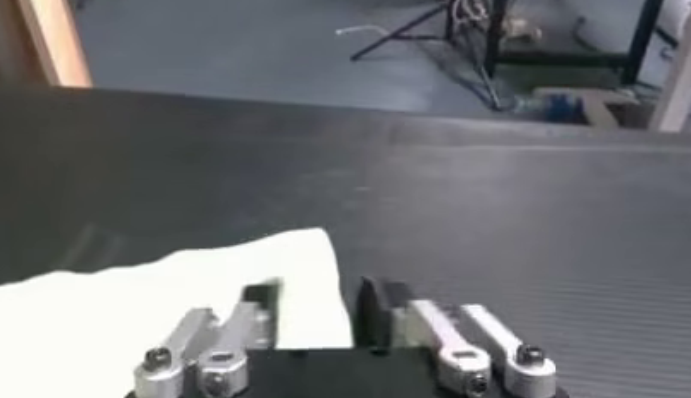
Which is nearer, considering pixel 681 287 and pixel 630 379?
pixel 630 379

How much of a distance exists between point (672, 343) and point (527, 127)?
14.8cm

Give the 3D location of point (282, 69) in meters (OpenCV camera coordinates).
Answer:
(-0.255, -0.517, 2.212)

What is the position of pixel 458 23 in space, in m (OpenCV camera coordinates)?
(0.454, -0.712, 2.280)

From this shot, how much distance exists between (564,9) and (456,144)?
2.703 metres

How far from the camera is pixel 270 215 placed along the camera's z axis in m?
0.269

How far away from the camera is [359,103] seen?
1.991m

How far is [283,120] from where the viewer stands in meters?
0.335

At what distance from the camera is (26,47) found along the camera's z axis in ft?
3.283

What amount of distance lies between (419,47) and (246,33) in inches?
30.69

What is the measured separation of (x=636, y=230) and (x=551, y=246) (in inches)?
1.67

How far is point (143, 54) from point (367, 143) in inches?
89.86

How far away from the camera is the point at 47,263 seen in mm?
242

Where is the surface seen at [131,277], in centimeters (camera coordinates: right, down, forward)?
(-9.1, 3.3, 23.6)

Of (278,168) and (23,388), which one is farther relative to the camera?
(278,168)

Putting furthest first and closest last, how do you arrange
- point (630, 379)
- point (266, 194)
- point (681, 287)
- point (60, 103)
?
point (60, 103) → point (266, 194) → point (681, 287) → point (630, 379)

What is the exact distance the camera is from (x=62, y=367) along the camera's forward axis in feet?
0.753

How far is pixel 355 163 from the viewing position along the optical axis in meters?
0.302

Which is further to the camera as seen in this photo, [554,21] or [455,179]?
[554,21]

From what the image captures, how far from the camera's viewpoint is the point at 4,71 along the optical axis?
39.80 inches

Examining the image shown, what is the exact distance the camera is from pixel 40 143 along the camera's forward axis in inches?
12.33

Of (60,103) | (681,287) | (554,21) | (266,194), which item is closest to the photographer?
(681,287)

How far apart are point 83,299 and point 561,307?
192 mm
